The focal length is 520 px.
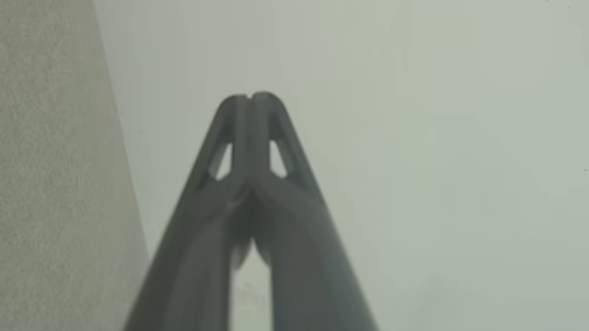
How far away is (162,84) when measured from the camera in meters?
0.68

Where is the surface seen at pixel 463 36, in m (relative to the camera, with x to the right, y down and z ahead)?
(0.213, -0.162, 0.647)

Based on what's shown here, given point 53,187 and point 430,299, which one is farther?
point 430,299

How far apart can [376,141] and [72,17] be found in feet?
1.60

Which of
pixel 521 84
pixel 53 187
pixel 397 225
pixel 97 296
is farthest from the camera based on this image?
pixel 397 225

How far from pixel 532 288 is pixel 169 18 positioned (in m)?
0.70

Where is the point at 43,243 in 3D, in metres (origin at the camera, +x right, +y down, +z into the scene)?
(-0.144, 0.045, 0.302)

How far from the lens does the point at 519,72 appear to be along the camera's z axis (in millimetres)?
649

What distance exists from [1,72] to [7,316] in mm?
124

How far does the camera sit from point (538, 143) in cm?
71.1

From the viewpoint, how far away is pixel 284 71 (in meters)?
0.68

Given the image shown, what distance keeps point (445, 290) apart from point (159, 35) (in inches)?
23.58

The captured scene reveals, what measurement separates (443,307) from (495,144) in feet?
1.05

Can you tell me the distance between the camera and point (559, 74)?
65.1cm

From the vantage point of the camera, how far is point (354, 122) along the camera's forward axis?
73.1 centimetres

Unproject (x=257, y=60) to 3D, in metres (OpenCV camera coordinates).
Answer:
(-0.050, -0.135, 0.664)

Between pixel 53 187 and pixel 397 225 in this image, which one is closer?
pixel 53 187

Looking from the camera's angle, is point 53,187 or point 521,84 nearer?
point 53,187

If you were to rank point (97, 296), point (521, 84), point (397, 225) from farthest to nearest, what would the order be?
point (397, 225) → point (521, 84) → point (97, 296)

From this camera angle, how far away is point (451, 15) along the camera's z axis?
2.060ft

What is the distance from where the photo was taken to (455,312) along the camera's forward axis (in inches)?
35.82

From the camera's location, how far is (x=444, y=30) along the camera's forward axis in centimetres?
64.2

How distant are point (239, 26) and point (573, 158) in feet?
1.59
